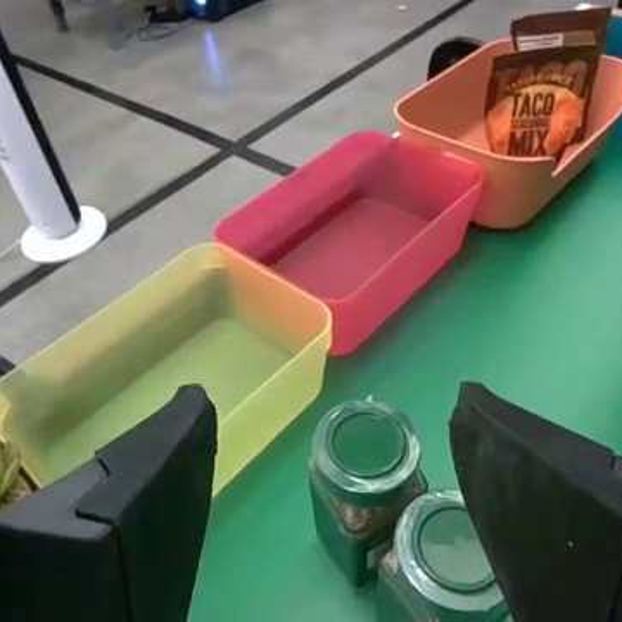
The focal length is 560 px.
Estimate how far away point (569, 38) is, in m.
0.490
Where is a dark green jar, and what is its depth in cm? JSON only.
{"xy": [365, 463], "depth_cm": 22.9}
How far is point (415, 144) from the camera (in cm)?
46.6
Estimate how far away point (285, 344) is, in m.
0.405
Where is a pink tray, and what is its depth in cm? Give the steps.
Location: (353, 227)
Opposite edges: (308, 163), (423, 283)
Size in the image = sqrt((423 - 308)^2 + (283 - 163)^2) = 166 px
Physical size: about 14.0 cm
Depth = focal length * physical size / size in the image = 560 * 14.0 / 166 = 47.2 cm
